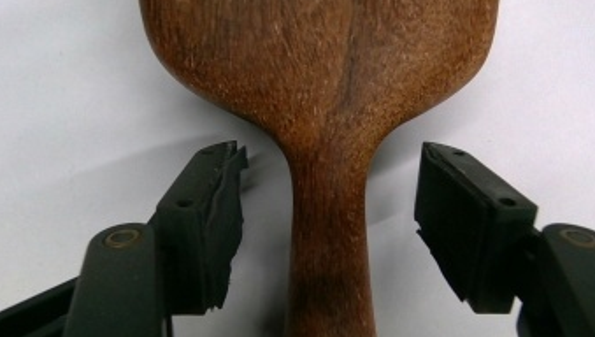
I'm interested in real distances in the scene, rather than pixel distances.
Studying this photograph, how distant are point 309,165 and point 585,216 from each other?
103 millimetres

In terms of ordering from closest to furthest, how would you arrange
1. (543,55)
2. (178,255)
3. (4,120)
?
(178,255)
(4,120)
(543,55)

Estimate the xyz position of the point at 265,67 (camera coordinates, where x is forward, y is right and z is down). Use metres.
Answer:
(0.071, -0.006, -0.019)

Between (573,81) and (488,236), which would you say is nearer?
(488,236)

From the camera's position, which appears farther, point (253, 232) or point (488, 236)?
point (253, 232)

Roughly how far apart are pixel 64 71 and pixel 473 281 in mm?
111

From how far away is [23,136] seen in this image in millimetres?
101

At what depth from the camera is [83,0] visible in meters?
0.10

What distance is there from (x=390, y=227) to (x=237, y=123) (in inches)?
2.11

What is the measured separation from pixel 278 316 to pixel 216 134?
2.15 inches

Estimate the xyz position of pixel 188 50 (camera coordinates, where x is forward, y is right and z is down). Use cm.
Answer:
(7.0, -2.0, -2.2)

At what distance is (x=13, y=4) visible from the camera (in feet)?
0.33

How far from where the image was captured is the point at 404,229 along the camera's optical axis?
0.11 metres

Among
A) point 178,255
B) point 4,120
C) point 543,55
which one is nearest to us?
point 178,255

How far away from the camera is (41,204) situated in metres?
0.10

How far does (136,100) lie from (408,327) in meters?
0.10

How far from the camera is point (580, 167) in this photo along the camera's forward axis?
121 millimetres

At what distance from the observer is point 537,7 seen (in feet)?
0.40

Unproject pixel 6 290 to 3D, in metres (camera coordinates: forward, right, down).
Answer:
(0.099, -0.076, 0.032)

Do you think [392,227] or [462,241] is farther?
[392,227]

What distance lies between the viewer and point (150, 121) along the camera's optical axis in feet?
0.34

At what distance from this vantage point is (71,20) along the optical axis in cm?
10.3

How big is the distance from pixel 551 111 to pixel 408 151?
5.1 centimetres
